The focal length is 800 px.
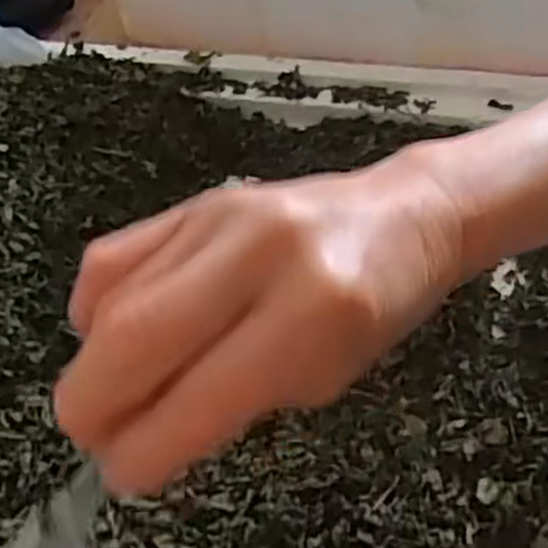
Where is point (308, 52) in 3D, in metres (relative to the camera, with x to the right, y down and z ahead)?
(0.023, -0.150, 0.528)

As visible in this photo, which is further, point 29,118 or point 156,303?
point 29,118

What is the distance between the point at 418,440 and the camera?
361 millimetres

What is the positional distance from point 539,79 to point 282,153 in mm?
159

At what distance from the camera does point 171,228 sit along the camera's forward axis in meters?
0.233

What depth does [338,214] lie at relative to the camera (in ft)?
0.733

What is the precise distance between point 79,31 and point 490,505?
0.491m

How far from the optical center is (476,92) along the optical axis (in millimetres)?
458

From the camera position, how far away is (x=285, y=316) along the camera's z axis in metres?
0.203

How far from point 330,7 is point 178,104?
0.382 feet

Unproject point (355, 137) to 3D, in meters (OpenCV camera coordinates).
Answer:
(0.049, -0.082, 0.471)

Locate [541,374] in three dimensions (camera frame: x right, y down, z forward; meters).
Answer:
(0.118, 0.043, 0.359)

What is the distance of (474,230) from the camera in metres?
0.258

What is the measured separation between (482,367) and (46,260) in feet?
0.715

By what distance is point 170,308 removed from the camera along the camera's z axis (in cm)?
20.7

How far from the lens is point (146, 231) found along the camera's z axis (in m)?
0.235

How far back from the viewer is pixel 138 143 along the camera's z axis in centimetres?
47.2

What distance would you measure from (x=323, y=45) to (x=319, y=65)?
1.56 inches

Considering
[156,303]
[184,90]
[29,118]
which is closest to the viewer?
[156,303]

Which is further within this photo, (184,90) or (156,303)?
(184,90)

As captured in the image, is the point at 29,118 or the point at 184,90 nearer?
the point at 29,118

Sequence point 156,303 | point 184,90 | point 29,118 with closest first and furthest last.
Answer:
point 156,303, point 29,118, point 184,90

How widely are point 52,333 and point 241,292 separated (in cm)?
22.0
